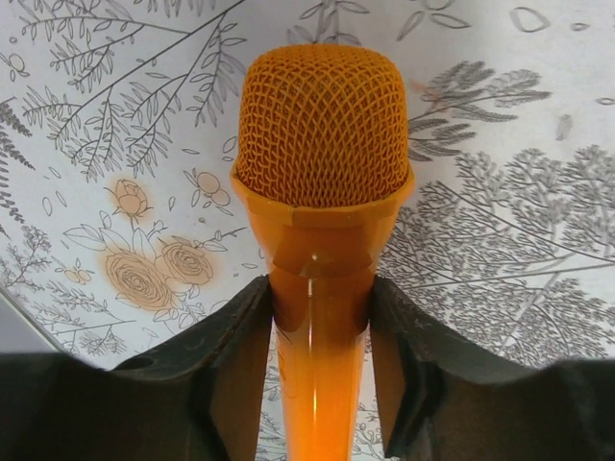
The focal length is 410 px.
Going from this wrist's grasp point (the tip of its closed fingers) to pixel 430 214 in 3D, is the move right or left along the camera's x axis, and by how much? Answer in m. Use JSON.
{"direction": "right", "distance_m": 0.037}

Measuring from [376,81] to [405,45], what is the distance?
27mm

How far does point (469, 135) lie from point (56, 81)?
155 mm

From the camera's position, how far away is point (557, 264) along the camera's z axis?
0.139 m

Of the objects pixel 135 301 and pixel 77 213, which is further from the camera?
pixel 135 301

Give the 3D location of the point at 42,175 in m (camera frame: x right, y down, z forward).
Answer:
(-0.124, -0.026, 0.201)

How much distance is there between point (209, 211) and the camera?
0.179 metres

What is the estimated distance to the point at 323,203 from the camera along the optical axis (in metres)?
0.104

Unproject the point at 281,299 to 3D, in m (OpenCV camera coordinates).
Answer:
(-0.008, 0.021, 0.126)

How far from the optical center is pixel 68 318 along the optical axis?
27.7cm

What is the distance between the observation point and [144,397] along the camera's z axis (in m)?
0.046

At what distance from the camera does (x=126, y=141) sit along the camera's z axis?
172mm

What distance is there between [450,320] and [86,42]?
0.573 feet

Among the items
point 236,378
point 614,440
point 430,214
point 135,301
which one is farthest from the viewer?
point 135,301

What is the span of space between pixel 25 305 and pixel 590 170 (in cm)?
32.8

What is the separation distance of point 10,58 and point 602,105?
0.678 feet

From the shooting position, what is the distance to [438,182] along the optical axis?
0.136 m

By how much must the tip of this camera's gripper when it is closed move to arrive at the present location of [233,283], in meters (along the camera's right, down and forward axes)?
(-0.042, 0.005, 0.053)

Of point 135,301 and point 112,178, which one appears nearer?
point 112,178

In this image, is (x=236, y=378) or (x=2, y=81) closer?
(x=236, y=378)

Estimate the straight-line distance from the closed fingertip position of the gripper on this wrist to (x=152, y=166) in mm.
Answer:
89

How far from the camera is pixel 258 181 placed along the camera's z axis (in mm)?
108

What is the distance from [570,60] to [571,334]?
0.104m

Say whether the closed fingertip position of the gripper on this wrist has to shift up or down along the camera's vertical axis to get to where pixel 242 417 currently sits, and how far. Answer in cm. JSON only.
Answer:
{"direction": "down", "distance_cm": 1.8}

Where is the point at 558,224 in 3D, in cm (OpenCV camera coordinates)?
(8.3, -0.2, 13.0)

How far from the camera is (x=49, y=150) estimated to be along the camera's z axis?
190 mm

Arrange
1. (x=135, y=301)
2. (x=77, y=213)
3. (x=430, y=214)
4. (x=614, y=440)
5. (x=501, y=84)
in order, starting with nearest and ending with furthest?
(x=614, y=440), (x=501, y=84), (x=430, y=214), (x=77, y=213), (x=135, y=301)
